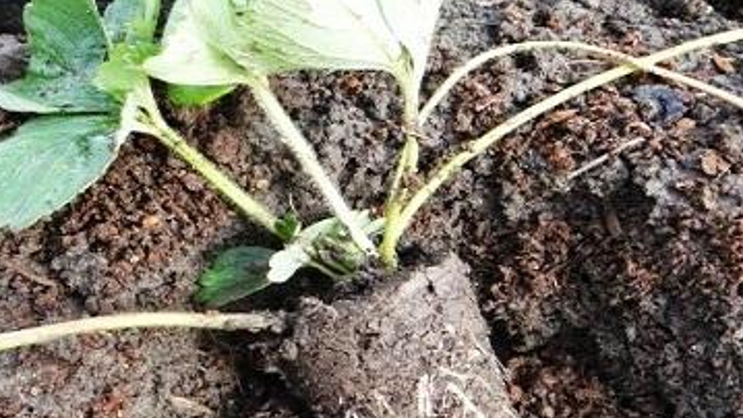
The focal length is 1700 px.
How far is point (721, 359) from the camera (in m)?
0.444
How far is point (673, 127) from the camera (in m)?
0.476
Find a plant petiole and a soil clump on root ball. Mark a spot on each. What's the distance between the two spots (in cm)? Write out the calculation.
Plant petiole: at (309, 162), depth ≈ 43.3 cm
Soil clump on root ball: at (410, 387), depth ≈ 43.5 cm
Gap in the image plane ≈ 6.3 cm
Depth gap = 43.5 - 43.3 = 0.2 cm
Total distance = √(gap in the image plane² + depth gap²) = √(6.3² + 0.2²) = 6.3 cm
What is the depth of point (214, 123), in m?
0.477
